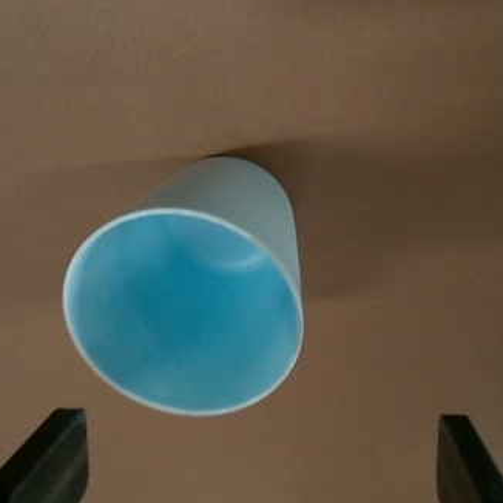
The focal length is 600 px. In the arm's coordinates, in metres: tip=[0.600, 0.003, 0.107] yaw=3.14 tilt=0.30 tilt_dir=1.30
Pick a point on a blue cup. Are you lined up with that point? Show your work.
Blue cup: pixel (184, 306)
Where the gripper would land: (280, 352)
Offset right in the picture ≈ -0.045 m
Offset up in the picture ≈ -0.007 m (measured parallel to the ground, though from here the point appears above the landing spot)
Picture right, in the arm's axes = (cos(yaw), sin(yaw)) = (cos(3.14), sin(3.14)) = (-1.000, 0.002)
Picture up, in the arm's axes = (-sin(yaw), cos(yaw)) = (-0.002, -1.000)
Move = offset right × picture right + offset up × picture up = -0.045 × (-1.000, 0.002) + (-0.007) × (-0.002, -1.000) = (0.045, 0.007) m
Target = tip + move = (0.600, 0.003) + (0.045, 0.007) = (0.645, 0.010) m
Distance to move = √(0.045² + 0.007²) = 0.046 m
Lined up (within 0.02 m)? 0.046 ≥ 0.02, so no
